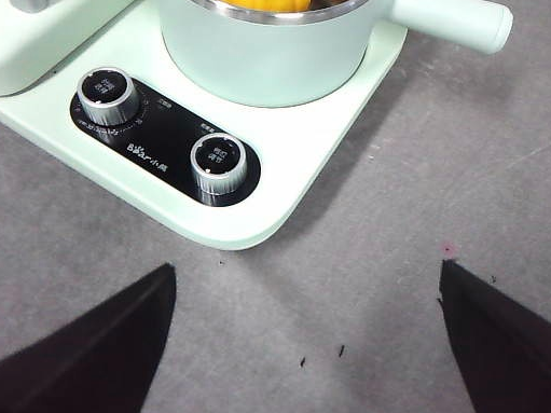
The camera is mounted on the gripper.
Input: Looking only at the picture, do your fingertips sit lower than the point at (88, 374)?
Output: No
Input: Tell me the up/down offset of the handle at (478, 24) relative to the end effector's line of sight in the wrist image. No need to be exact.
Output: Up: 42 millimeters
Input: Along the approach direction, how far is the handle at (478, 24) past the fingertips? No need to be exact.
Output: 214 millimeters
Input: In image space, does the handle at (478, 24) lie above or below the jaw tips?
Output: Above
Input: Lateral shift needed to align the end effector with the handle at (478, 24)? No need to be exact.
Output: Right: 108 millimeters
